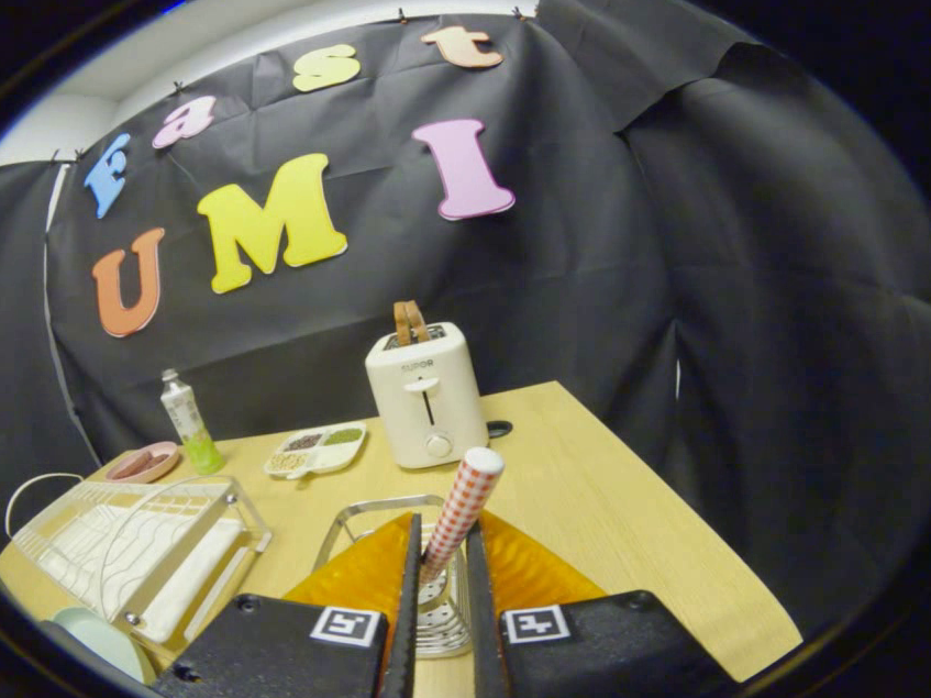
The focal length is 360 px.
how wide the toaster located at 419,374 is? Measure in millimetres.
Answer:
roughly 121 mm
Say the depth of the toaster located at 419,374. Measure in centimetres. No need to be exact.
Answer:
roughly 40 cm
